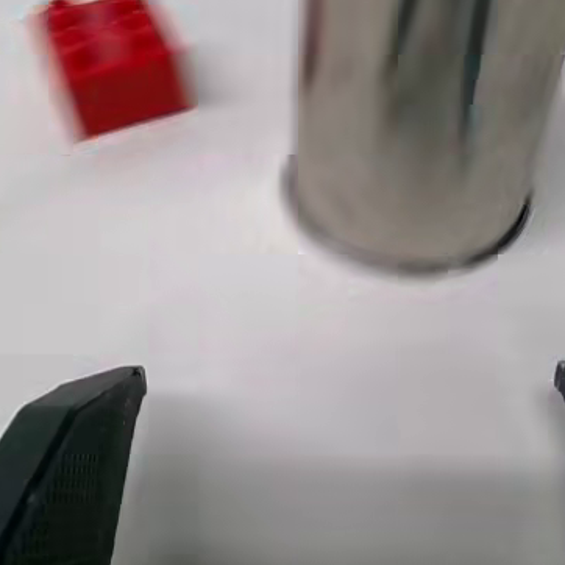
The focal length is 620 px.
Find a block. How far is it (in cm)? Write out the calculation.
Position in the image: (116, 58)
Edges: (58, 72), (167, 40)
Apparent size = sqrt((167 - 58)^2 + (72 - 40)^2) = 114 px
Actual size: about 2.8 cm
Distance = focal length * actual size / apparent size = 620 * 2.8 / 114 = 15.2 cm
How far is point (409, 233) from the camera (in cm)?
12.4
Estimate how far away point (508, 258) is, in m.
0.13
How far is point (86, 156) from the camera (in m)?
0.16
